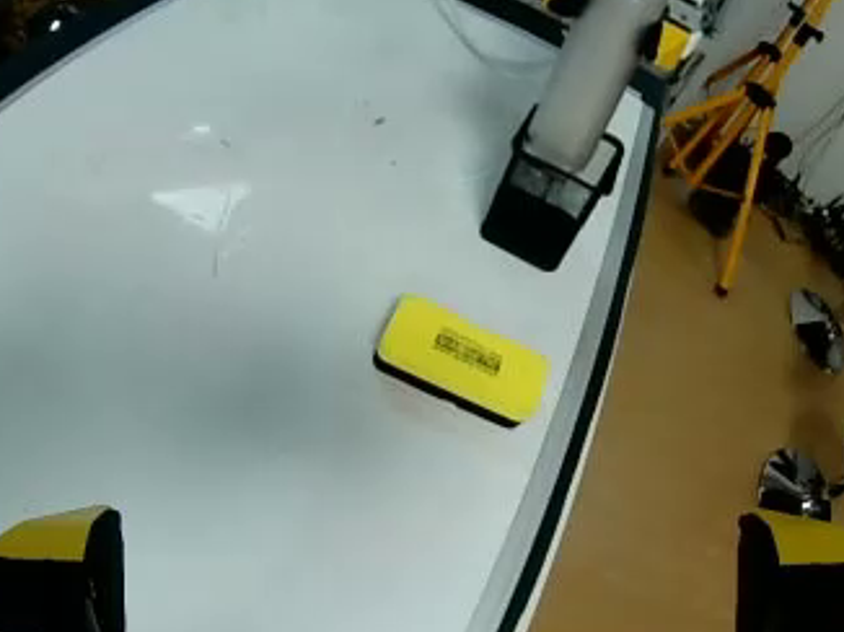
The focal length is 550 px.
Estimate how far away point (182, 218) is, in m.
0.38
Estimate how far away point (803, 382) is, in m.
1.59
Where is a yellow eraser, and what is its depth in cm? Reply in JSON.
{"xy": [431, 348], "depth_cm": 34.8}
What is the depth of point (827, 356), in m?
1.67
